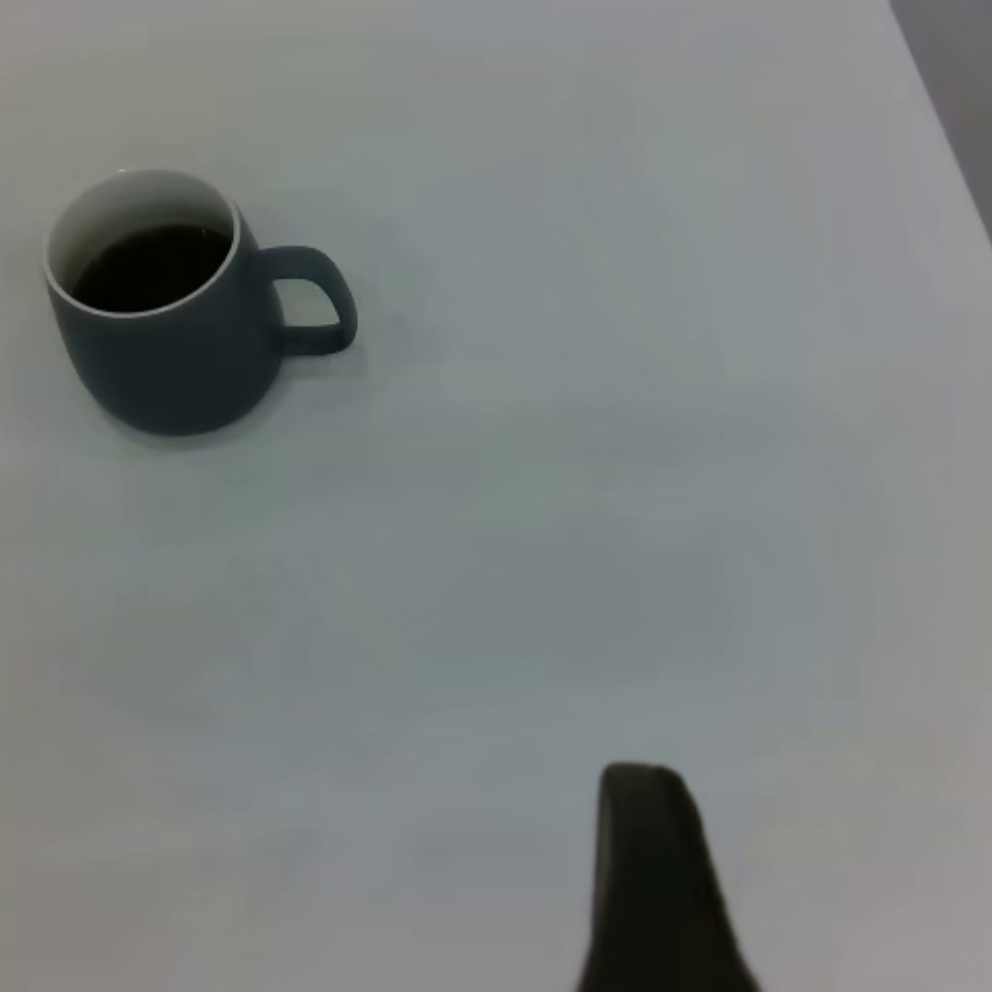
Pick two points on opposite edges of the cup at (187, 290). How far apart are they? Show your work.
Physical span ≈ 11.6 cm
Edge pixels: (112, 175), (259, 400)
Span in the image = √((259 - 112)² + (400 - 175)²) = 269 px
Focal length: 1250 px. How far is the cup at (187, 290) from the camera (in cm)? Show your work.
Distance from the camera = focal length × physical span / span in the image = 1250 × 11.6 / 269 = 53.9 cm
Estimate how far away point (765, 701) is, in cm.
49.0
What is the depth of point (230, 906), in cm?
45.9
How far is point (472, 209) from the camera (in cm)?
62.5
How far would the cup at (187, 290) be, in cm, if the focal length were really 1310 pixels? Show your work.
Distance from the camera = focal length × physical span / span in the image = 1310 × 11.6 / 269 = 56.5 cm
